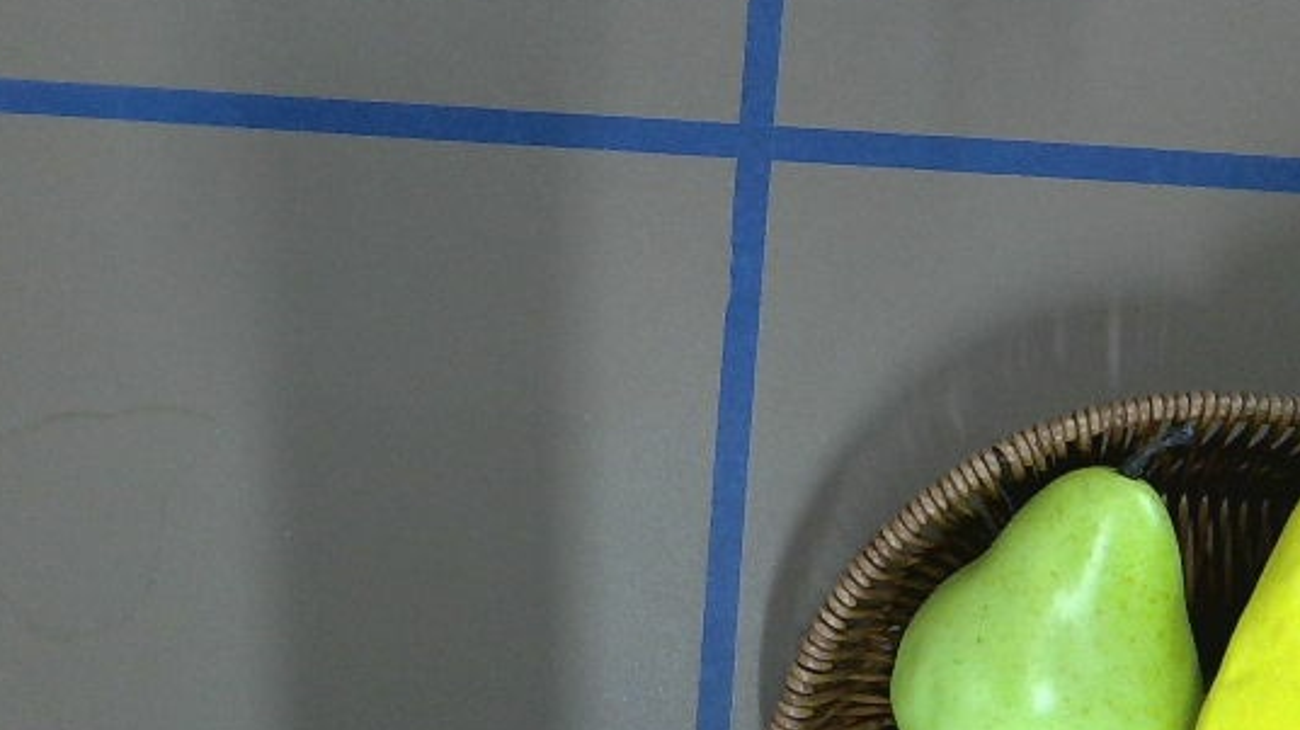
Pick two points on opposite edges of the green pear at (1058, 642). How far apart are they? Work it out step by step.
Actual span ≈ 7.0 cm
Edges: (901, 642), (1194, 642)
Apparent span = 1194 - 901 = 293 px
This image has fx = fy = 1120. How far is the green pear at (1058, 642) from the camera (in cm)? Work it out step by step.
Distance = focal length × actual span / apparent span = 1120 × 7.0 / 293 = 26.8 cm
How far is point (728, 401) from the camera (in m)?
0.329
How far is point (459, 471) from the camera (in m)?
0.332
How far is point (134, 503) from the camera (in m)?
0.336
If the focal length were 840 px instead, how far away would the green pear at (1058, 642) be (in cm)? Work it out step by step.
Distance = focal length × actual span / apparent span = 840 × 7.0 / 293 = 20.1 cm
